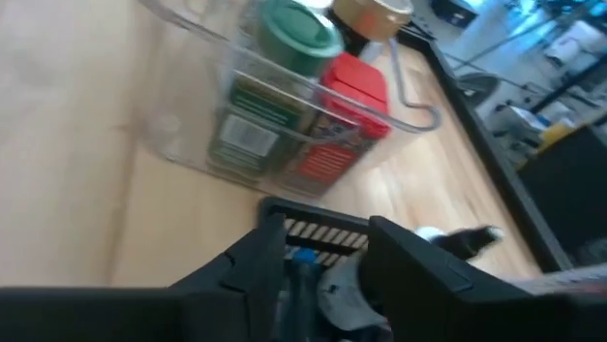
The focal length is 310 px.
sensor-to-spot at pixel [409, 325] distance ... 7.5 cm
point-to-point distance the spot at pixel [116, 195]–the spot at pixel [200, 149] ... 5.5 cm
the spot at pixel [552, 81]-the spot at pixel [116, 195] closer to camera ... the spot at pixel [116, 195]
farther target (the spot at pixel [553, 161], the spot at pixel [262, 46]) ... the spot at pixel [553, 161]
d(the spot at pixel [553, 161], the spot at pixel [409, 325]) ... 236.3 cm
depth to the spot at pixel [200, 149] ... 20.2 cm
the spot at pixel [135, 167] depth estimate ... 19.4 cm
